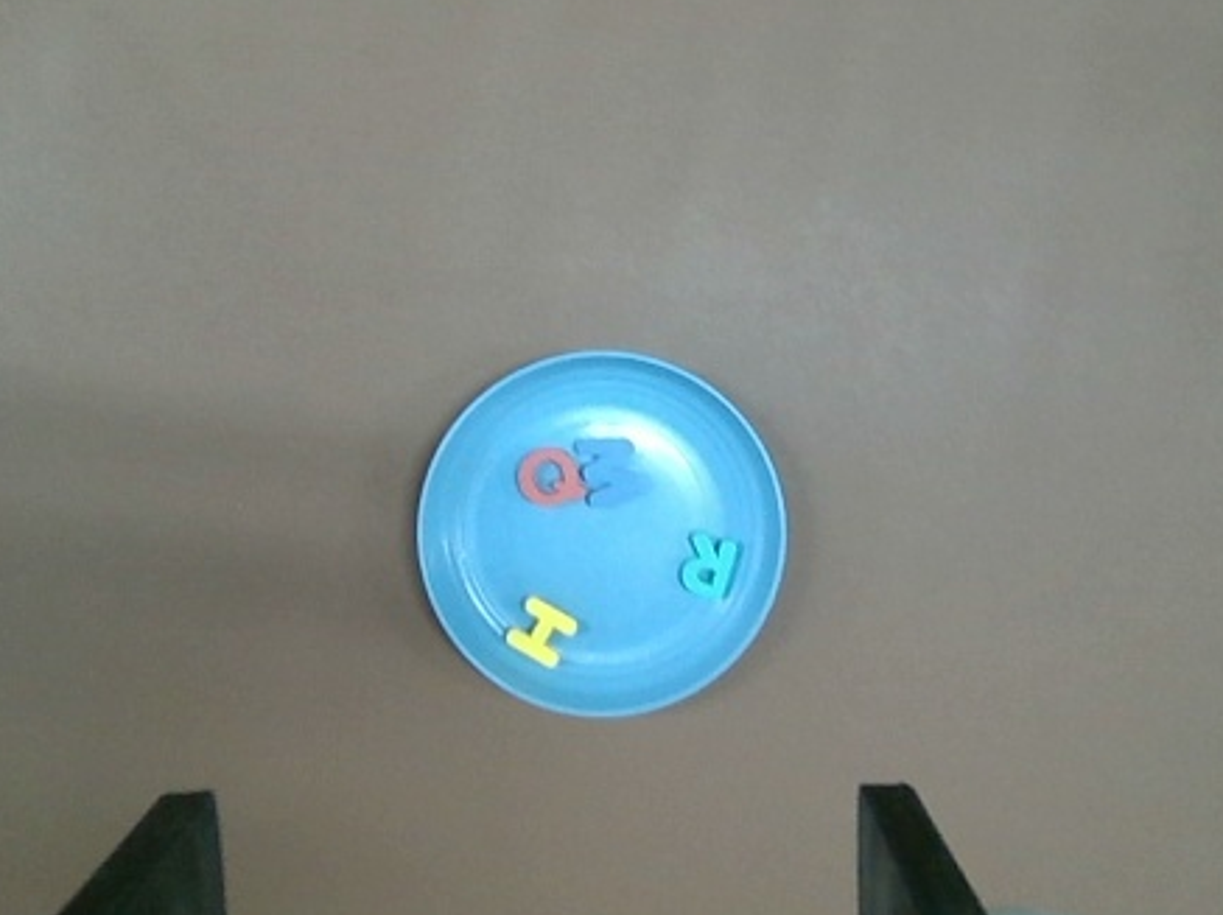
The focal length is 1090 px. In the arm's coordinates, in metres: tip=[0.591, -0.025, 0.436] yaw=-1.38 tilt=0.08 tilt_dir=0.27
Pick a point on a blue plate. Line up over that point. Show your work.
Blue plate: at (603, 516)
Where the gripper would land: (592, 490)
Offset right in the picture ~ 0.005 m
Offset up in the picture ~ -0.014 m
Picture right, in the arm's axes = (cos(yaw), sin(yaw)) = (cos(-1.38), sin(-1.38)) = (0.190, -0.982)
Picture up, in the arm's axes = (-sin(yaw), cos(yaw)) = (0.982, 0.190)
Move = offset right * picture right + offset up * picture up = 0.005 * (0.190, -0.982) + (-0.014) * (0.982, 0.190) = (-0.013, -0.008) m
Target = tip + move = (0.591, -0.025) + (-0.013, -0.008) = (0.578, -0.033) m
Distance to move = sqrt((-0.013)**2 + (-0.008)**2) = 0.015 m
Lined up to begin with (within 0.02 m)? 0.015 < 0.02, so yes
